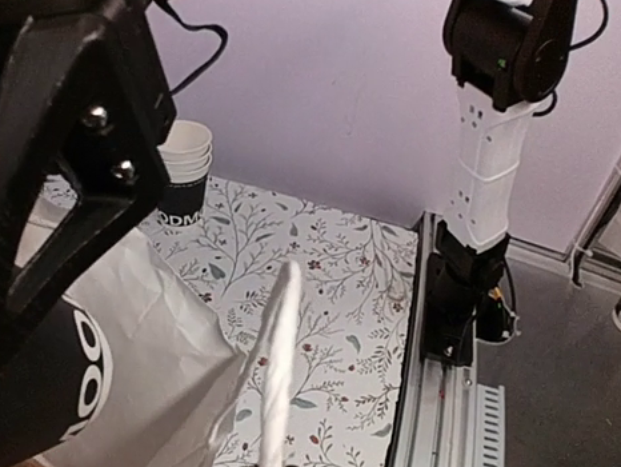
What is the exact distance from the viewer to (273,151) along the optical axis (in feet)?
2.543

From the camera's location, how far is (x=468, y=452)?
17.13 inches

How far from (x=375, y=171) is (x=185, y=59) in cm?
36.9

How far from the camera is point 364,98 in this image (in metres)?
0.686

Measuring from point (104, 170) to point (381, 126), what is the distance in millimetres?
646

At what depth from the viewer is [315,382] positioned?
482mm

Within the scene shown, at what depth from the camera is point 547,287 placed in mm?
678

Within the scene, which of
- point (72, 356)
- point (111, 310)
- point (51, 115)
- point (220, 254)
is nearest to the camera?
point (51, 115)

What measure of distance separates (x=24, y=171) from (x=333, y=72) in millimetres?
647

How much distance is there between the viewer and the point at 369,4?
596 mm

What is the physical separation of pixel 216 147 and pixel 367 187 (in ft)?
0.902

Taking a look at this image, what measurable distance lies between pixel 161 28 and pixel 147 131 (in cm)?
67.7

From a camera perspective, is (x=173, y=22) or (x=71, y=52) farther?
(x=173, y=22)

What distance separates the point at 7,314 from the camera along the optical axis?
0.257ft

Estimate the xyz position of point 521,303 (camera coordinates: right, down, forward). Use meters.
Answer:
(0.323, 0.102, 0.637)

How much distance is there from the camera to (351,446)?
428mm

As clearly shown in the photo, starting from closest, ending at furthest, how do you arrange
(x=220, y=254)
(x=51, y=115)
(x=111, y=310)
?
1. (x=51, y=115)
2. (x=111, y=310)
3. (x=220, y=254)

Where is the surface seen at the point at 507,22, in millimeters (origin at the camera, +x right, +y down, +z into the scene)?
(149, -157, 294)

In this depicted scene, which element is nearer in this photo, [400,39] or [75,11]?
[75,11]

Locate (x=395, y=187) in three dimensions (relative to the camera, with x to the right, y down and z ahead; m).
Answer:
(0.145, -0.079, 0.770)

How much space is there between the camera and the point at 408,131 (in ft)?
2.311

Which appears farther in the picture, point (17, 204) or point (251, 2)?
point (251, 2)

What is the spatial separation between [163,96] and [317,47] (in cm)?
59.5
